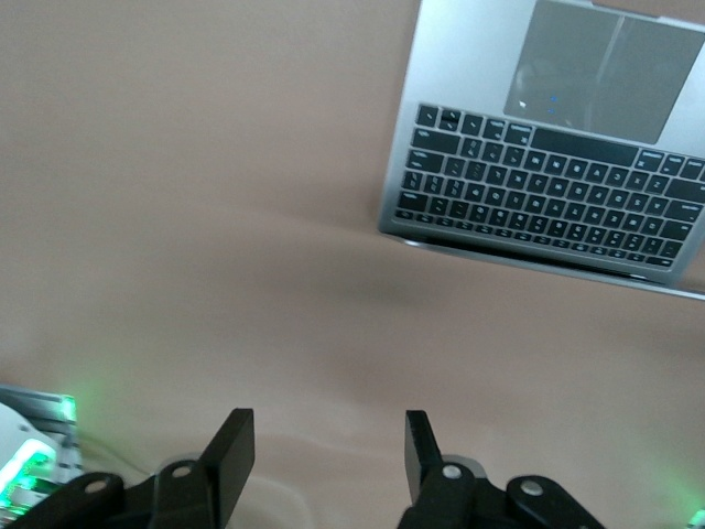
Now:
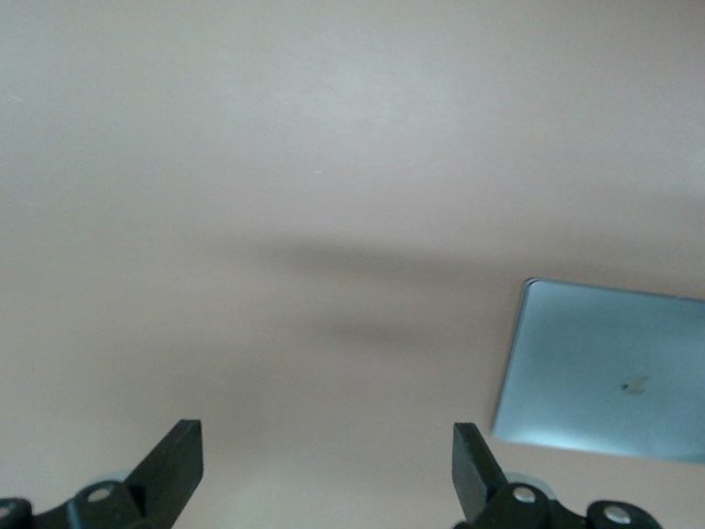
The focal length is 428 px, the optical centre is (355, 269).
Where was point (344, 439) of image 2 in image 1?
[182, 225]
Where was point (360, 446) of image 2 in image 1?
[205, 237]
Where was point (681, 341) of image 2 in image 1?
[649, 94]
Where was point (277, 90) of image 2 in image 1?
out of view
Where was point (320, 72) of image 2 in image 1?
out of view
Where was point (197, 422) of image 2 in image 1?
on the gripper
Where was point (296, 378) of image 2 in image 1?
[107, 132]
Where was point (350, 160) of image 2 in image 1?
out of view
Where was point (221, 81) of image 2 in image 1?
out of view
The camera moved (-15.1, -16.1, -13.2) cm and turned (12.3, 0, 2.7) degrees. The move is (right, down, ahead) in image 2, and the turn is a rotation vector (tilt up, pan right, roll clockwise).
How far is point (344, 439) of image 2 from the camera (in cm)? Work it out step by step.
Same point in image 1: (182, 225)
Lens distortion: small
Corrected for the turn = (182, 225) rotated by (-12.3, 0, -2.7) degrees = (182, 325)
Shift in x = 182 − 344 = -162 px
Pixels from centre = 182 − 355 = -173 px
Depth = (focal length × move right − pixels from centre × move ahead) ÷ shift = (428 × (-15.1) − (-173) × (-13.2)) ÷ (-162) = (-6462.8 − 2283.6) ÷ (-162) = -8746.4 ÷ (-162) = 54.0 cm
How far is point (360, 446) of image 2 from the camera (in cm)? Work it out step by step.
Same point in image 1: (205, 237)
Lens distortion: small
Corrected for the turn = (205, 237) rotated by (-12.3, 0, -2.7) degrees = (205, 337)
Shift in x = 205 − 360 = -155 px
Pixels from centre = 205 − 355 = -150 px
Depth = (focal length × move right − pixels from centre × move ahead) ÷ shift = (428 × (-15.1) − (-150) × (-13.2)) ÷ (-155) = (-6462.8 − 1980) ÷ (-155) = -8442.8 ÷ (-155) = 54.5 cm
